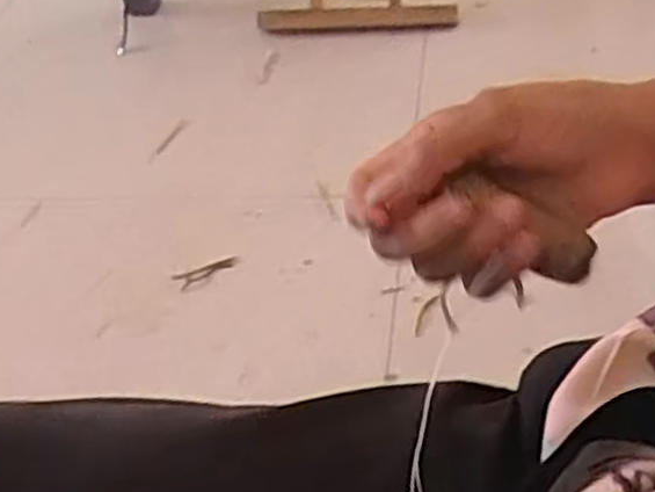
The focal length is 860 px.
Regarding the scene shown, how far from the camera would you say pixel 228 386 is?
941 mm

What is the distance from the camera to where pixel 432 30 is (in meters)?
1.372

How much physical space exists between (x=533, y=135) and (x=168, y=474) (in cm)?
18.2

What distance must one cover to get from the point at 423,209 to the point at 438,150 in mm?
23

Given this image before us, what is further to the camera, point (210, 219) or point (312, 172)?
point (312, 172)

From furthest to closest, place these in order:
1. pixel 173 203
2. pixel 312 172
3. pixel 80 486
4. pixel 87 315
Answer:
pixel 312 172
pixel 173 203
pixel 87 315
pixel 80 486

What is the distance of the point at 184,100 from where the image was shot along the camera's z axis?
4.400 ft

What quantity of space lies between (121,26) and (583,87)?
4.261ft

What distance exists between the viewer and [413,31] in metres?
1.372

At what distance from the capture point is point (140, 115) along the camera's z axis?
132.9 cm

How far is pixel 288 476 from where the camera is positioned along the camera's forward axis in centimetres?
32.4

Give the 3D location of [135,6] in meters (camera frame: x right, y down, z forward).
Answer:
(-0.335, -0.419, 1.508)

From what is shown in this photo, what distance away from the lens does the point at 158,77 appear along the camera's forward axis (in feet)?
4.470

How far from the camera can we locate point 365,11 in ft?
4.709

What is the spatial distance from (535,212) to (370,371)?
25.56 inches

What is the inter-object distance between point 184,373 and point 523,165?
0.682 m

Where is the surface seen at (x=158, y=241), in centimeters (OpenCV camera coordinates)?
(-20.8, -0.6, 108.5)

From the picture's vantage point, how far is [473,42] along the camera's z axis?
1.416m

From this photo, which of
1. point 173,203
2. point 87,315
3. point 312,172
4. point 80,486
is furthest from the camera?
point 312,172

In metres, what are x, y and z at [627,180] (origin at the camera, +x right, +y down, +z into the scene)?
(0.121, -0.026, 0.338)

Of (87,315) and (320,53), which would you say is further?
(320,53)

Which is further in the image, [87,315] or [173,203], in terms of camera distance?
[173,203]

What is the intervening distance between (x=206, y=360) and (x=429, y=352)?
24.2 cm
